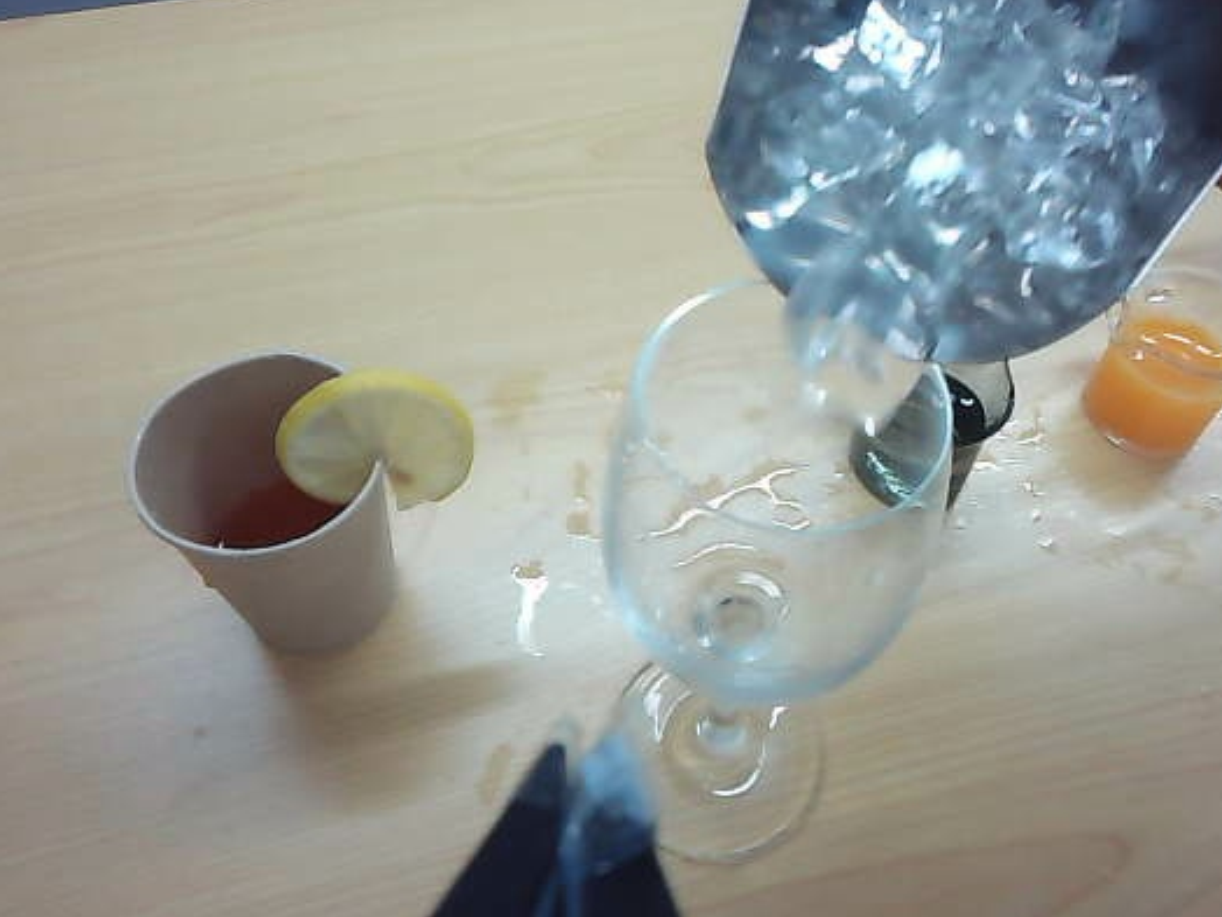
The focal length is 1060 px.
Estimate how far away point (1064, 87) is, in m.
0.20
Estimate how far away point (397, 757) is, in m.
0.36
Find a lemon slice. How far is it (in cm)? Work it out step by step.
Pixel: (367, 418)
Endpoints: (279, 429), (472, 444)
Size in the image = √((472 − 279)² + (444 − 429)²) = 194 px
True size ≈ 5.7 cm
Depth = focal length × true size / size in the image = 1060 × 5.7 / 194 = 31.1 cm
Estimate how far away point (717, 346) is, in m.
0.24
